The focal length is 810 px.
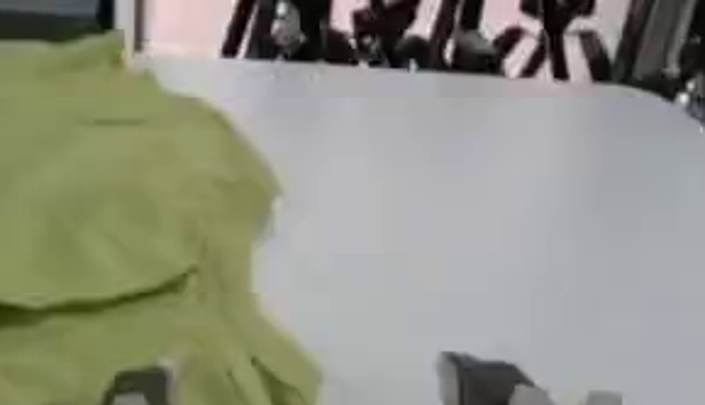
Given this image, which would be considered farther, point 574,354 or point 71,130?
point 71,130

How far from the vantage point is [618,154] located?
0.475 m

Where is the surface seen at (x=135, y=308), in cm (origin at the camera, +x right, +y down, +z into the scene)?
(-7.5, 3.6, 27.3)

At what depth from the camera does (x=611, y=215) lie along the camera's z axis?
398 mm

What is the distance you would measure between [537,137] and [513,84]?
0.338ft

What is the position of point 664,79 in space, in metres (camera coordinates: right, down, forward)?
(0.456, -0.180, 1.216)

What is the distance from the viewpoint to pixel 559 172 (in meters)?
0.439

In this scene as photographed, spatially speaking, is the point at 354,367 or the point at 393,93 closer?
the point at 354,367

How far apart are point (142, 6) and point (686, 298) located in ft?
3.795

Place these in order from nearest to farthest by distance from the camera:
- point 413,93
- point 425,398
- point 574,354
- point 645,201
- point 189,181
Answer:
1. point 425,398
2. point 574,354
3. point 189,181
4. point 645,201
5. point 413,93

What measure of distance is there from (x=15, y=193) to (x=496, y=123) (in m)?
0.284

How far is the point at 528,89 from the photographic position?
56.7 centimetres

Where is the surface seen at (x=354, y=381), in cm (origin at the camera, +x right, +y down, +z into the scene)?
(0.0, 5.7, 25.7)

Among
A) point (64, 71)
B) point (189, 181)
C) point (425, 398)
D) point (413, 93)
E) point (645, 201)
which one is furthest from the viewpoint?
point (413, 93)

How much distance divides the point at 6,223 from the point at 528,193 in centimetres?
24.5

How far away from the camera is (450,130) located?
47.5cm

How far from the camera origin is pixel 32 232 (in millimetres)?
303

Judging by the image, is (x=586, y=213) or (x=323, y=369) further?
(x=586, y=213)

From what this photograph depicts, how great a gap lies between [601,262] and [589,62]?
1070mm

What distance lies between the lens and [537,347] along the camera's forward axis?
28.9cm

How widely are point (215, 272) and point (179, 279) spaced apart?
14 millimetres

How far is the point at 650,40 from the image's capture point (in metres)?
1.235

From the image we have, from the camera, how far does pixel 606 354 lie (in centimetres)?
29.0
